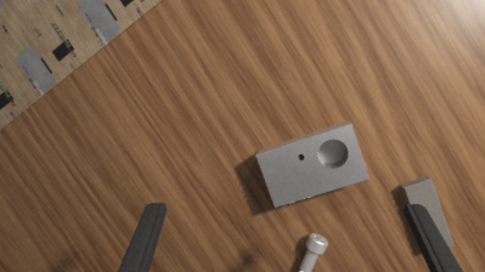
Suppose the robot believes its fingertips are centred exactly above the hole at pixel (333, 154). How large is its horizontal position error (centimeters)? 3 cm
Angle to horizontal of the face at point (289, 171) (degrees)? 0 degrees
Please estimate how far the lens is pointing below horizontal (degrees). 77 degrees
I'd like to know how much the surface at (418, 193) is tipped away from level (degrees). 0 degrees
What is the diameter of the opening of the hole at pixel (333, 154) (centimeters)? 2 cm
